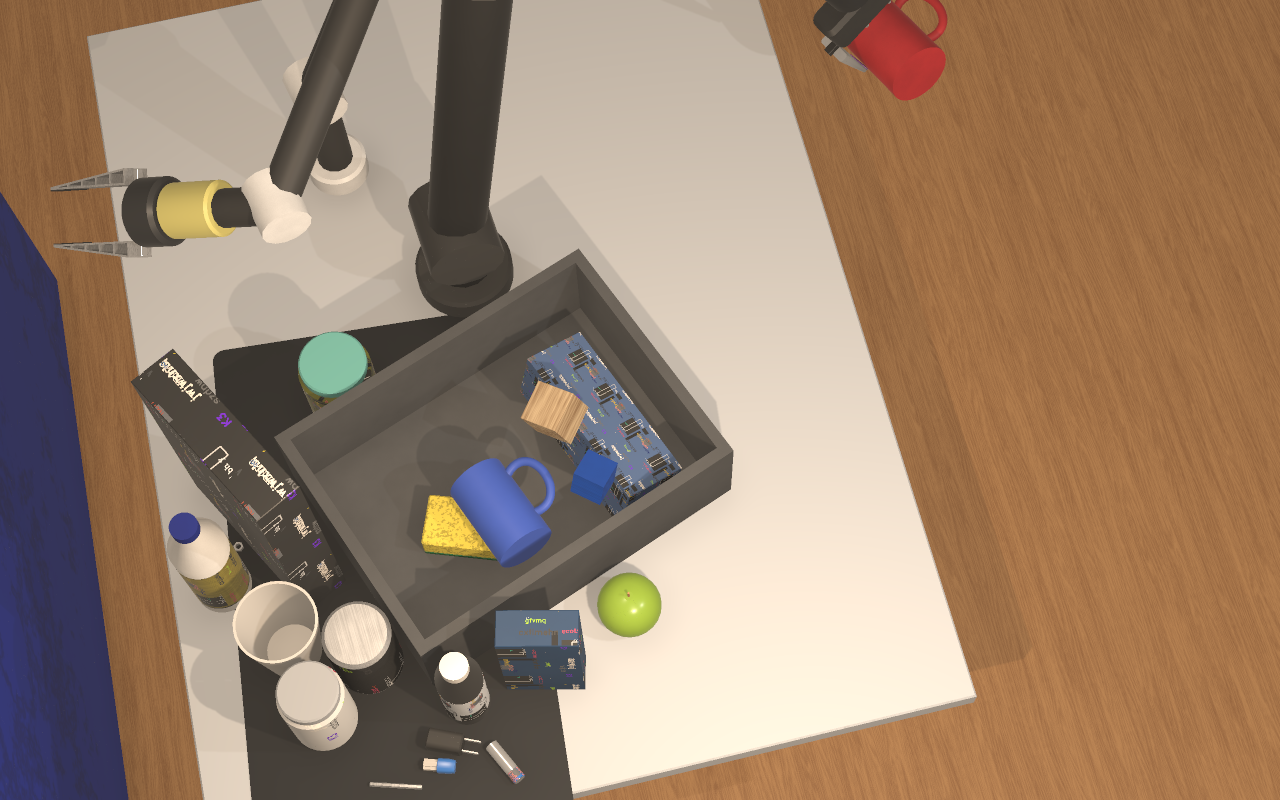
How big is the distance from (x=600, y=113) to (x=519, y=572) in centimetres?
60.1

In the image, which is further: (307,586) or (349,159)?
(349,159)

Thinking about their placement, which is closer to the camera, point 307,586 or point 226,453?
point 226,453

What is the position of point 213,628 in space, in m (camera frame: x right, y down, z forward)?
(-0.473, 0.254, 2.211)

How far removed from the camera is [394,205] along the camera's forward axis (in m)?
2.415

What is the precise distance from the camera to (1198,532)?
2876mm

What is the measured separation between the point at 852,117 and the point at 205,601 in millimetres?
1432

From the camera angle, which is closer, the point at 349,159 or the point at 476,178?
the point at 476,178

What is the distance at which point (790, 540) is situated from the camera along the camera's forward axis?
223.9 centimetres

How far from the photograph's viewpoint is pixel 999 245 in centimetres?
306.3

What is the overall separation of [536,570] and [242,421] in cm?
43.4

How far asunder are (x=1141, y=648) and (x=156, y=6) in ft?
6.084

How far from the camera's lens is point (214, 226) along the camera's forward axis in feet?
6.972

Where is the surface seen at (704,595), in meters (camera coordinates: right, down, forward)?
(0.072, 0.217, 2.216)

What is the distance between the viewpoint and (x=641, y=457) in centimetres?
219.5

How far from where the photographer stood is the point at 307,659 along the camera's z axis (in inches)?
83.90

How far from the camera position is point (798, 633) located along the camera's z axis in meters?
2.197
